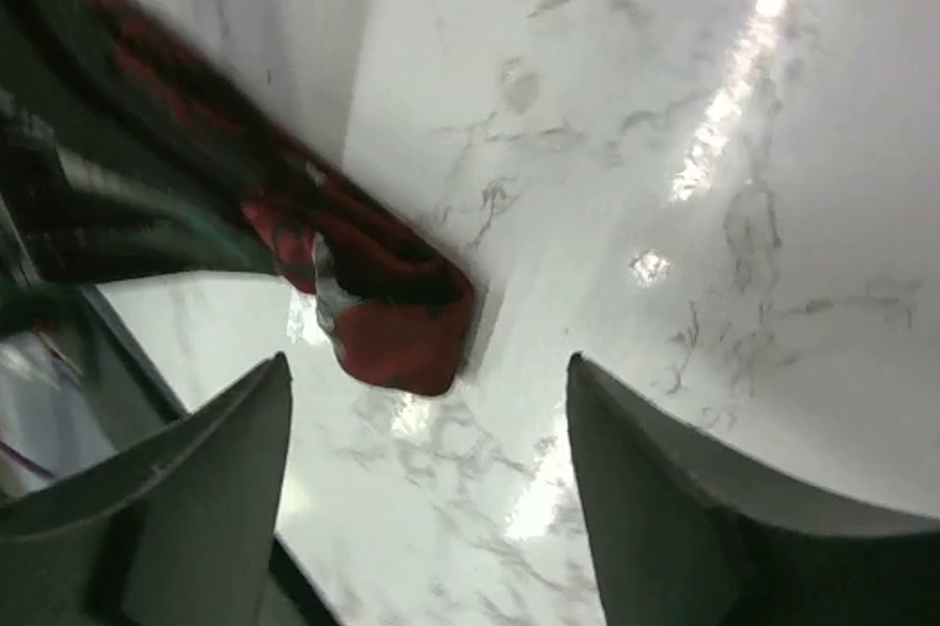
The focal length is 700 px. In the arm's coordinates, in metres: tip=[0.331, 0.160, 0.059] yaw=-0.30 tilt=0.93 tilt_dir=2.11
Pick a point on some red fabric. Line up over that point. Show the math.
Red fabric: pixel (398, 337)
Going straight down, the gripper lands at: (563, 318)
Gap right in the image ≈ -0.040 m
Gap up in the image ≈ -0.009 m
Image right, in the arm's axes = (cos(yaw), sin(yaw)) = (cos(-0.30), sin(-0.30)) = (0.955, -0.296)
Image up, in the arm's axes = (-sin(yaw), cos(yaw)) = (0.296, 0.955)
Move = gap right × image right + gap up × image up = -0.040 × (0.955, -0.296) + (-0.009) × (0.296, 0.955) = (-0.041, 0.003) m
Goal = tip + move = (0.331, 0.160) + (-0.041, 0.003) = (0.290, 0.163) m
Length of the move = √((-0.041)² + 0.003²) = 0.041 m
Lined up before the move (within 0.02 m)? 0.041 ≥ 0.02, so no
